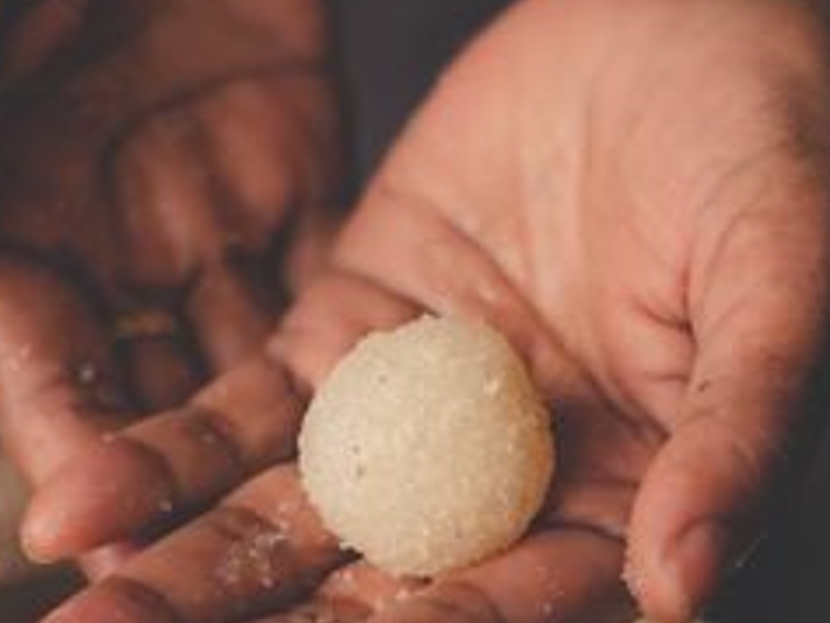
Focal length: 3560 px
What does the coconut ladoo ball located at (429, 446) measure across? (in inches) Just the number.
1.5
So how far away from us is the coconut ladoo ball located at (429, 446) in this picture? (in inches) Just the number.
20.2
